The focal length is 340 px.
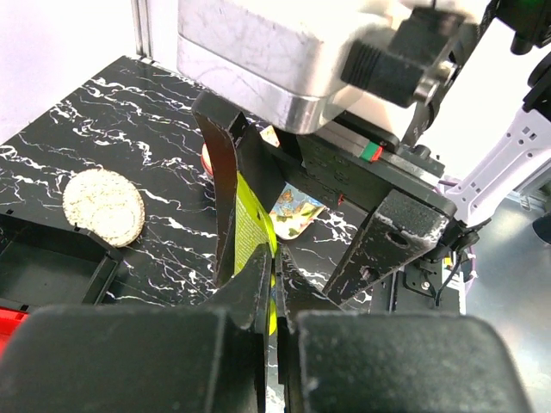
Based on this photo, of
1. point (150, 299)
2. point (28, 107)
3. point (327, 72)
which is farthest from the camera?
point (28, 107)

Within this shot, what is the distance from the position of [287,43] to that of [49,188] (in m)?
0.626

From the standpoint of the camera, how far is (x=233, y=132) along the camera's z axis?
13.4cm

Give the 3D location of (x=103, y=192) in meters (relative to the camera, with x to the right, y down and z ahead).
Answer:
(-0.296, -0.030, 0.571)

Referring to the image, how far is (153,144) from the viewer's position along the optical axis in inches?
26.27

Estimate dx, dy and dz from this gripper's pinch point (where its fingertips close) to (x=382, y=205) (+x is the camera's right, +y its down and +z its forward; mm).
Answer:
(39, -21, -33)

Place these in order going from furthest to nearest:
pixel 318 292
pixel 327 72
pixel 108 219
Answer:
1. pixel 108 219
2. pixel 318 292
3. pixel 327 72

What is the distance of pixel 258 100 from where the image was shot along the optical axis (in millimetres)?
81

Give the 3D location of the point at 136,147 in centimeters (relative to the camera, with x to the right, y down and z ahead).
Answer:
(-27.4, -12.1, 65.3)

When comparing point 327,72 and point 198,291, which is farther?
point 198,291

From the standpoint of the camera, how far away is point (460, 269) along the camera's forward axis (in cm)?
64.9

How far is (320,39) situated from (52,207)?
60.5 cm

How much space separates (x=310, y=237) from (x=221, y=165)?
18.72 inches

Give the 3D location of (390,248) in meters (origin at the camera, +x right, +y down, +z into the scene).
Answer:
(0.043, 0.015, 0.126)

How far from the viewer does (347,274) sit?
15.5 cm

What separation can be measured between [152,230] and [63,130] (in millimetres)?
289

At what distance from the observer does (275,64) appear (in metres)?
0.071

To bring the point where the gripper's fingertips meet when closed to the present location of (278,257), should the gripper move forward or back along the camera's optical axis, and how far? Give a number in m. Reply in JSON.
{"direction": "back", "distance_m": 0.021}

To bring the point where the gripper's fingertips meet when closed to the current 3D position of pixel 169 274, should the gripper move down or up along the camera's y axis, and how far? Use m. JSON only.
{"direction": "down", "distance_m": 0.082}

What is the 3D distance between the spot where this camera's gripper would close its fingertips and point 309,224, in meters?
0.489

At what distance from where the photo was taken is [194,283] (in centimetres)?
51.8

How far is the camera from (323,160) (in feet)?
0.452

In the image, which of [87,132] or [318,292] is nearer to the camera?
[318,292]

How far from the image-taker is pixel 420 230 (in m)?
0.112

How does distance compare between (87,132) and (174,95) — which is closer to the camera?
(87,132)

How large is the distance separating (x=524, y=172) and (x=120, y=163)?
63.8 centimetres

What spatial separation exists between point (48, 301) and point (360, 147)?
50.1 centimetres
